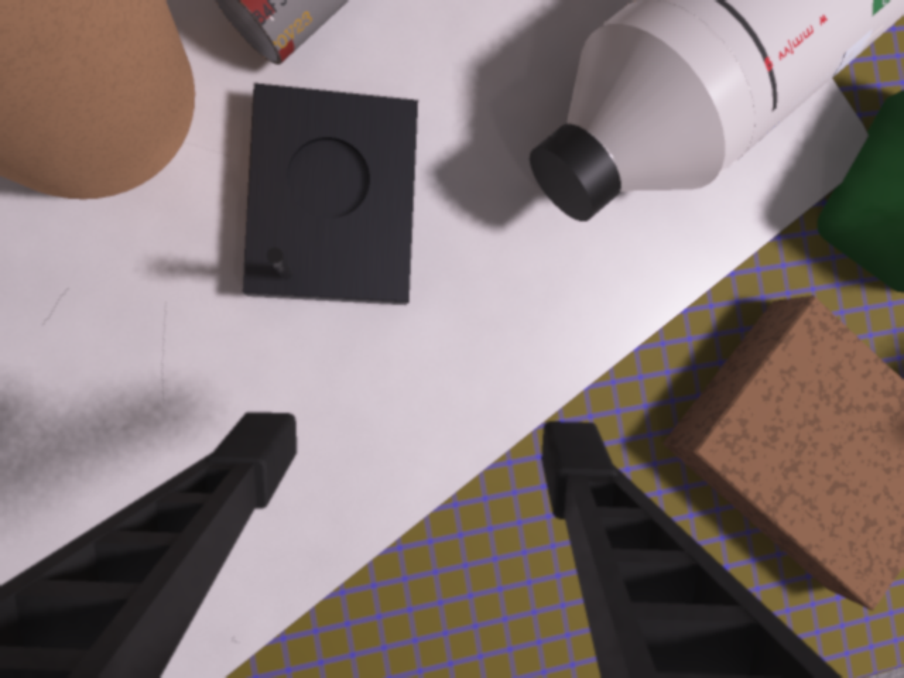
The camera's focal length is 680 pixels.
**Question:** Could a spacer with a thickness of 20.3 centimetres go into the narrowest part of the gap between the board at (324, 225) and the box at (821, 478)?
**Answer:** no

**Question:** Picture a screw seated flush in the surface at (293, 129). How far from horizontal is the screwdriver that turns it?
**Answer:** 90 degrees

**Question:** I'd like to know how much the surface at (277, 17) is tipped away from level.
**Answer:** 41 degrees

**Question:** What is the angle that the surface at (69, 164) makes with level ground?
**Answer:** 87 degrees

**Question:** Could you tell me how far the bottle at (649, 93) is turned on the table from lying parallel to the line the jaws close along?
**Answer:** 42 degrees

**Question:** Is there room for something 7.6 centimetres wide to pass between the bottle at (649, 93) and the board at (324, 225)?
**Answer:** no

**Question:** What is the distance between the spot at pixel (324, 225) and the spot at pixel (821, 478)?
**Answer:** 20.1 centimetres

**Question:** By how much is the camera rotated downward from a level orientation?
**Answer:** 81 degrees

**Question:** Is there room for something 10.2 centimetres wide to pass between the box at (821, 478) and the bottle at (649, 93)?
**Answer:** no

